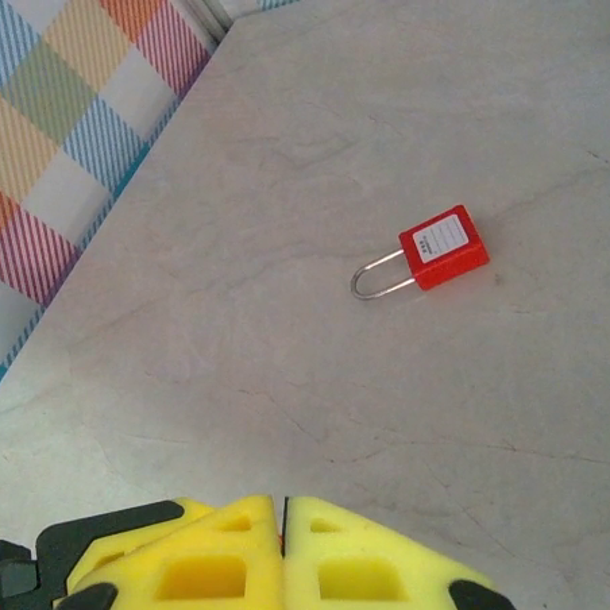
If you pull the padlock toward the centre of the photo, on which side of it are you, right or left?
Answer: left
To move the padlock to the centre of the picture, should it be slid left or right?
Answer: left
